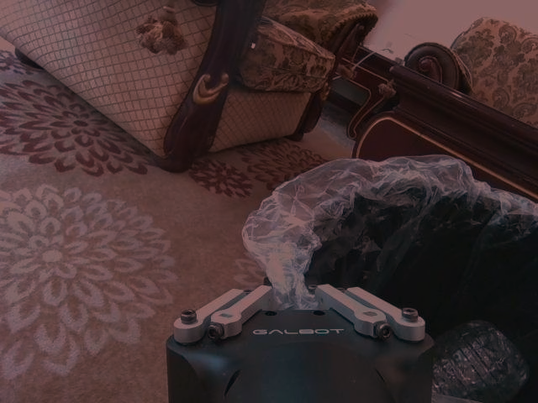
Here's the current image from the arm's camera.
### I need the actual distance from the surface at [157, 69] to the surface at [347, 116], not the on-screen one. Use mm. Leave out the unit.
2000

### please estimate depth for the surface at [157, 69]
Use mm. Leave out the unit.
862

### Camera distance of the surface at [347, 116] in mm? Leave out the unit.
2610

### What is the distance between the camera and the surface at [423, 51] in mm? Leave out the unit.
1726

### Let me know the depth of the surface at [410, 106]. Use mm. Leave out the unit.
718

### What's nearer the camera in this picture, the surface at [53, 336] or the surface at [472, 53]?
surface at [53, 336]

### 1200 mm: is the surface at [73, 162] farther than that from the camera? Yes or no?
No

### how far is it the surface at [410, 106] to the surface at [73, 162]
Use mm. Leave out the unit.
833

